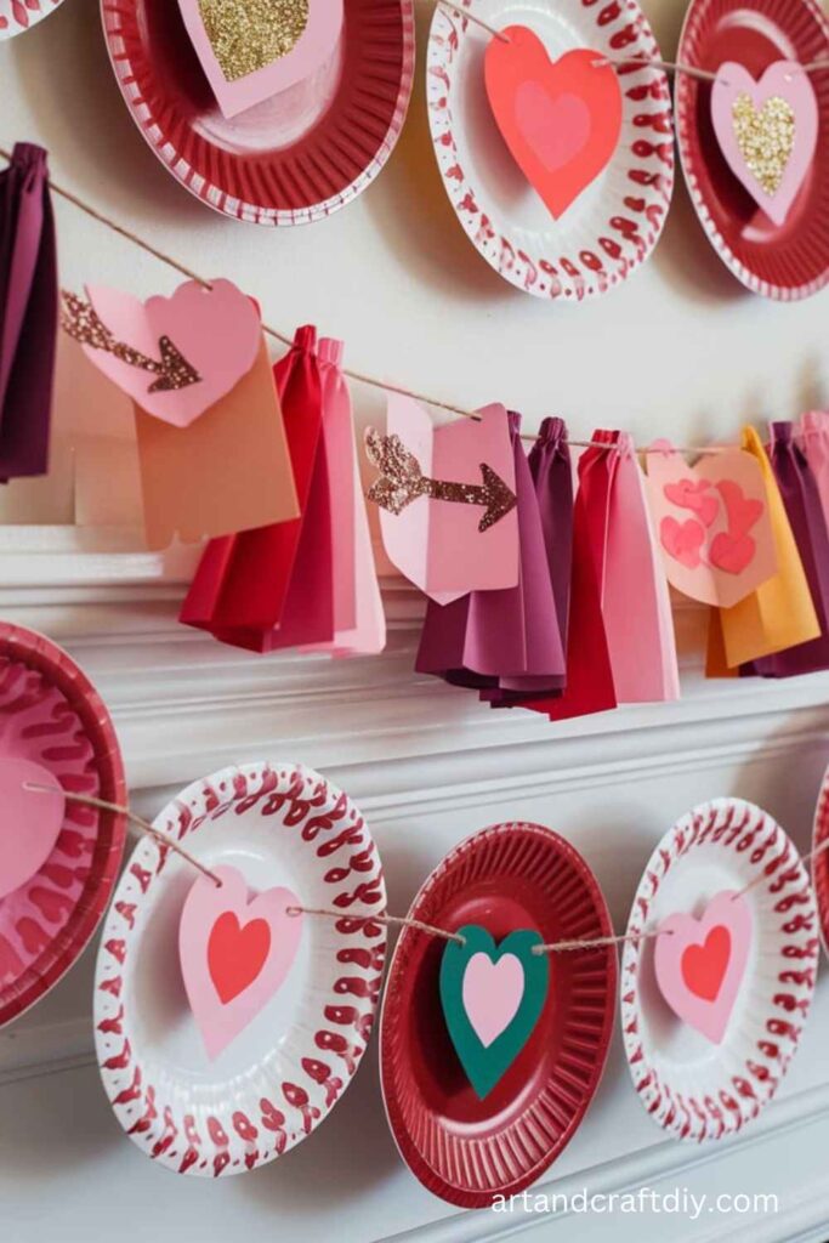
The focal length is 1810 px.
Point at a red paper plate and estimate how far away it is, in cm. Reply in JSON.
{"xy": [556, 1044], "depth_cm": 99.0}
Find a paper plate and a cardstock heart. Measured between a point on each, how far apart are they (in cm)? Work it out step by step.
Paper plate: pixel (300, 1010), depth ≈ 89.8 cm
Cardstock heart: pixel (234, 952), depth ≈ 85.5 cm
Offset across the image ≈ 4.6 cm
Depth offset = 89.8 - 85.5 = 4.3 cm
Total distance = √(offset across the image² + depth offset²) = √(4.6² + 4.3²) = 6.3 cm
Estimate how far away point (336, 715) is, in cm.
91.8
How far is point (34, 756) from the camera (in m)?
0.811
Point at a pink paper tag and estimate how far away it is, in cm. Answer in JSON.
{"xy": [448, 523], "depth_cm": 89.0}
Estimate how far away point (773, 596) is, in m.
0.996
